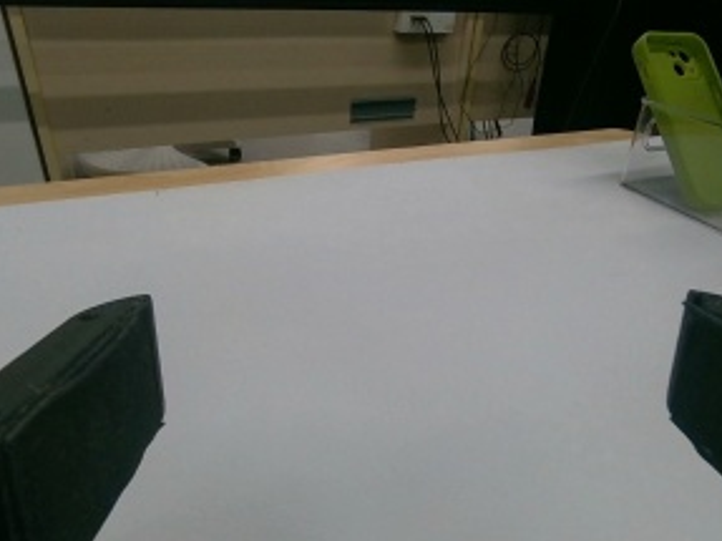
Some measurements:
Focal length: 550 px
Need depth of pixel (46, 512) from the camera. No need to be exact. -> around 6 cm
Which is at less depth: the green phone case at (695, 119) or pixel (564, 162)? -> the green phone case at (695, 119)
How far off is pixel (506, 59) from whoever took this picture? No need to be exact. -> around 172 cm
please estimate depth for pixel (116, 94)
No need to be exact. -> around 132 cm
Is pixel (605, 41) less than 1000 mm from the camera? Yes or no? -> no
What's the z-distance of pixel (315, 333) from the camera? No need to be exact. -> around 27 cm
